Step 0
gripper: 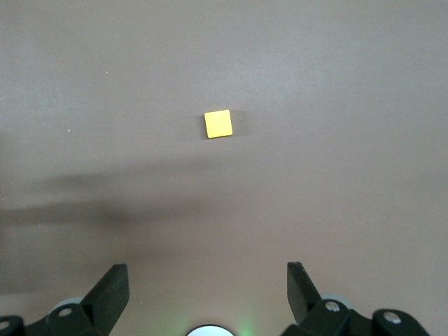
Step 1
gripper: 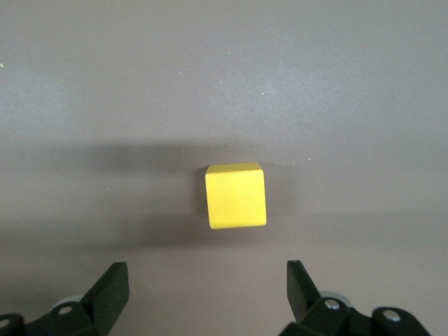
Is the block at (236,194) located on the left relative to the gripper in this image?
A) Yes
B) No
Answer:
B
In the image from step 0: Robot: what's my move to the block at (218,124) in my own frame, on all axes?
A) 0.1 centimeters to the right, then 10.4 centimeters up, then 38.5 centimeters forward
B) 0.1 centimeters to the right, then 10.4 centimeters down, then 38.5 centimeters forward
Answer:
A
